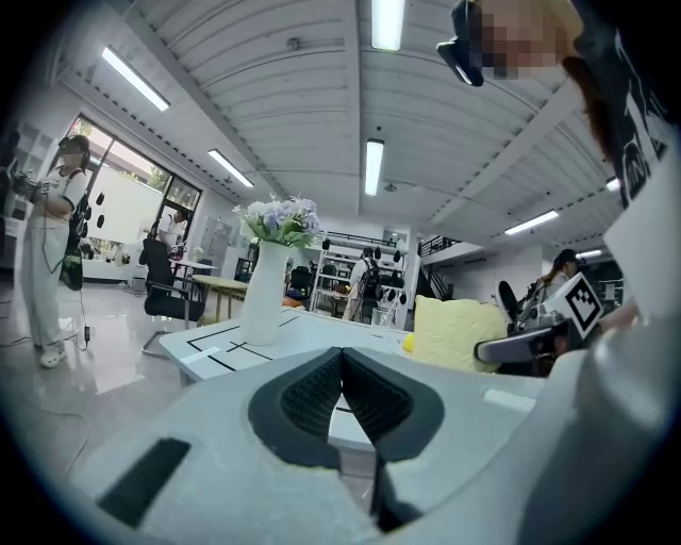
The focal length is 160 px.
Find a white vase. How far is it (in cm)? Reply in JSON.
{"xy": [261, 315], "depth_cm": 33.2}
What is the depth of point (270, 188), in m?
3.34
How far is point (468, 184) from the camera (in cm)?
211.3
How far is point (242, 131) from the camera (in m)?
1.83
